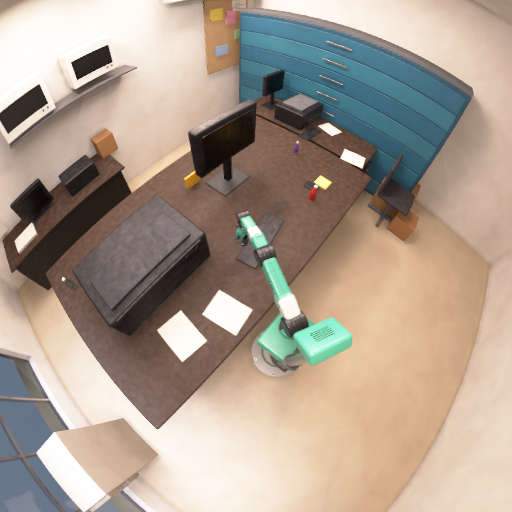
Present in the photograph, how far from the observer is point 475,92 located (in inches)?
62.33

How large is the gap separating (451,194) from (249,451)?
4017 mm

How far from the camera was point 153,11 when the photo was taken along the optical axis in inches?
63.97

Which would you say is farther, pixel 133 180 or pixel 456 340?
pixel 133 180

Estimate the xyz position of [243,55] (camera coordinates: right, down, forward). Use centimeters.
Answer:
(-17.9, -287.5, 277.0)

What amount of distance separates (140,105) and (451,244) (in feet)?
15.468

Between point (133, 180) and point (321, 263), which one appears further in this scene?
point (133, 180)

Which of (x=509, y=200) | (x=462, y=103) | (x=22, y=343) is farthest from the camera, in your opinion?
(x=509, y=200)

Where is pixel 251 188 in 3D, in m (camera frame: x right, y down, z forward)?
(-0.040, -0.600, 2.163)

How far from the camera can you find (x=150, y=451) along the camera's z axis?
163.7cm

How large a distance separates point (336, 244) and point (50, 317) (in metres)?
3.565

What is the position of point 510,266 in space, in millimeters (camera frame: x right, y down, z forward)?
(3638, 150, 2233)

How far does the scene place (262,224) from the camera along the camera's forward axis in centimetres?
196.4

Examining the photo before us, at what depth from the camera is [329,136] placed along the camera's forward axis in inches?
104.73

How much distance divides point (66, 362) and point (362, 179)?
3.728 metres

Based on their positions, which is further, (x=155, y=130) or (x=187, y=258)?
(x=155, y=130)

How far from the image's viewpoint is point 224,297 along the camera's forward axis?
5.544 feet

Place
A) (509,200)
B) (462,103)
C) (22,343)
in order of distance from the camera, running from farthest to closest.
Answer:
1. (509,200)
2. (22,343)
3. (462,103)

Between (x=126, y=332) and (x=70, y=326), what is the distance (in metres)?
1.490

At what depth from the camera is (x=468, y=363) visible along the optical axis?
2.130 metres

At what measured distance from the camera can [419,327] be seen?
2.370 m

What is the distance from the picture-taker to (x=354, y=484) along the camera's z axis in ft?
5.195

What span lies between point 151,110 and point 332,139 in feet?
7.631
